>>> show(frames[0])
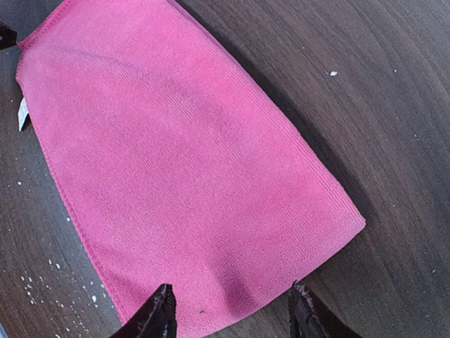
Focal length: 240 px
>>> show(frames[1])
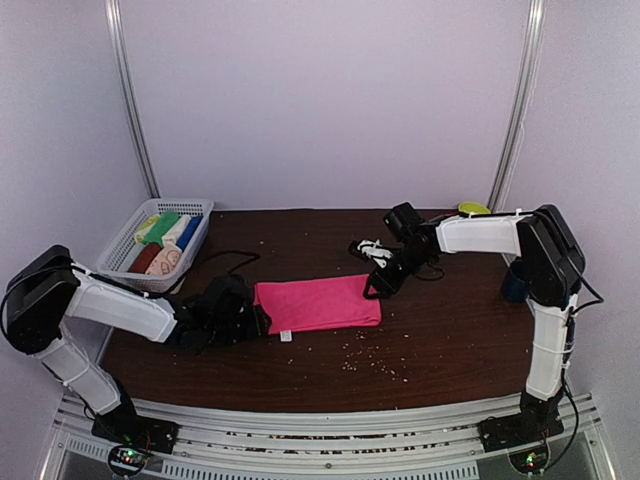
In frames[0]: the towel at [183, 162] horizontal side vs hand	left
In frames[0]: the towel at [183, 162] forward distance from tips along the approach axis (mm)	54
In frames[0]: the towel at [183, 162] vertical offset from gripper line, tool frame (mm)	up 39
